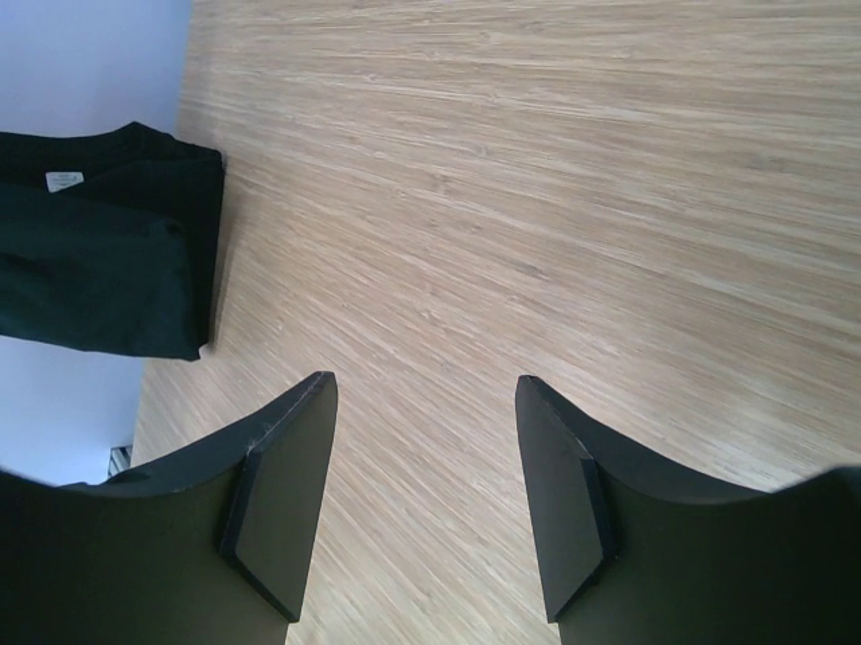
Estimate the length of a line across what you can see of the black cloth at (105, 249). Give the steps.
Real size ≈ 22.3 cm
Opposite edges: (98, 350), (114, 132)
Size in the image = √((114 − 98)² + (350 − 132)²) = 219 px
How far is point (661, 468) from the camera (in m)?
0.081
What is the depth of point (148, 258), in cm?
48.5
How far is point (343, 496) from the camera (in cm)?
40.5
